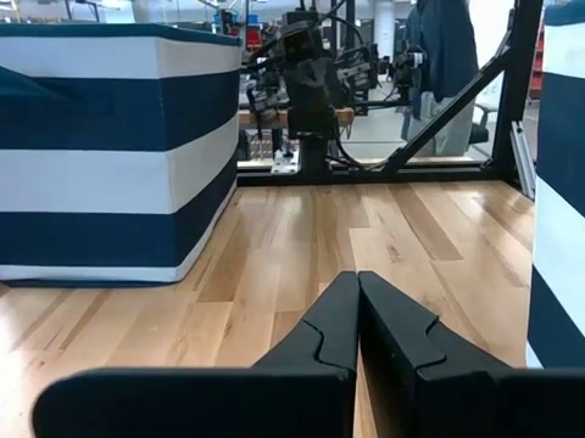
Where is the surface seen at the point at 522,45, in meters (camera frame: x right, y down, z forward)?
(0.394, -0.299, 0.645)

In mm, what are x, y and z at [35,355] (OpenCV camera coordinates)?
(-222, 119, 357)

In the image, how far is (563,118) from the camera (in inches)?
7.84

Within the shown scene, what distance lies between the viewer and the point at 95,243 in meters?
0.43

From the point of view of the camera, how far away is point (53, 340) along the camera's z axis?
375 mm

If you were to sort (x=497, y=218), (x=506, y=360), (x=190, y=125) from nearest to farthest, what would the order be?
(x=506, y=360)
(x=190, y=125)
(x=497, y=218)

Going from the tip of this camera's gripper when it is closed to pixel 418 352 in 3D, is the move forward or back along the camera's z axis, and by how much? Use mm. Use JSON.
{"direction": "back", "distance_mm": 47}

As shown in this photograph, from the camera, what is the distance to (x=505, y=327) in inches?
13.50

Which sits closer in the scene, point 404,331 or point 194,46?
point 404,331

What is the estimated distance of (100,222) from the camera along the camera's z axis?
0.42 meters

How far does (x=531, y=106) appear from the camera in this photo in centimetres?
67.5

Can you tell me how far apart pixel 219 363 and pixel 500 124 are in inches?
25.72

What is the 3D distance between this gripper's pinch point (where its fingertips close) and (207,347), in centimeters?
27.7

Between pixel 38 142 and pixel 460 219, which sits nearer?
pixel 38 142

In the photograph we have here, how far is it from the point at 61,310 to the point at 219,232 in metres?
0.22

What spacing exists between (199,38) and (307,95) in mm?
200

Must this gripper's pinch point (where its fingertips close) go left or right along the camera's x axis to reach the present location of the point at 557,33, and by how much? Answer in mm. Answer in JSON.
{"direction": "right", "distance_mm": 121}

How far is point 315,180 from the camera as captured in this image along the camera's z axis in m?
0.76

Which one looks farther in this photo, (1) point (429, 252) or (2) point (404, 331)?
(1) point (429, 252)

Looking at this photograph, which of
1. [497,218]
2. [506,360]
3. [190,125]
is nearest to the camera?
[506,360]

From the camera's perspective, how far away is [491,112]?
709mm

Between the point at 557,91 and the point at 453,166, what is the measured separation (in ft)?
1.91

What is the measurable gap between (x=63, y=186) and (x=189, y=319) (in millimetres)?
179

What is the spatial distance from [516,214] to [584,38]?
460mm

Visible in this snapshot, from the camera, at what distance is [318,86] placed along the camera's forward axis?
553 mm

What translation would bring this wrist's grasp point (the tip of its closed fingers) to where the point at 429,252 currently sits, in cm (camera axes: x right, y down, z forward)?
(15.4, 2.2, 37.6)

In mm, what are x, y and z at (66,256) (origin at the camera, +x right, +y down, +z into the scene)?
(-243, 40, 444)
